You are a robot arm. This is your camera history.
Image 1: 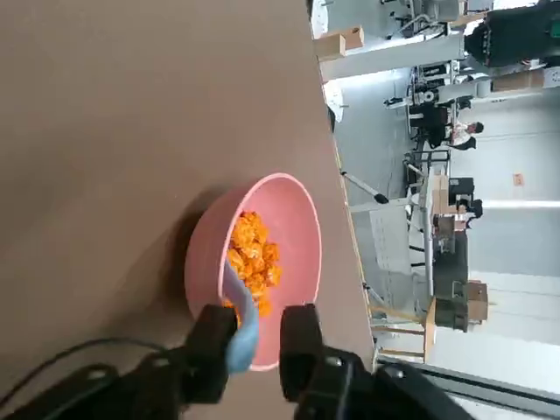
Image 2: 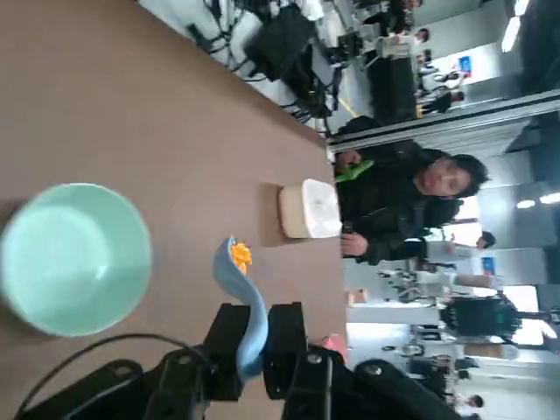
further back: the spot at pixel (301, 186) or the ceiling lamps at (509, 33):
The ceiling lamps at (509, 33).
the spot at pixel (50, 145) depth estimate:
29.5 cm.
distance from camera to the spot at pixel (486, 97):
595.7 cm.
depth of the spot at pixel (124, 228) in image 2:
31.8 cm.
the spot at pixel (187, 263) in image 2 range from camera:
43.1 cm.
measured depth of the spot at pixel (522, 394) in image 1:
63.5 cm.
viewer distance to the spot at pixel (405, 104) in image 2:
591.0 cm.
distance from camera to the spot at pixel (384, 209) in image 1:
237.5 cm.
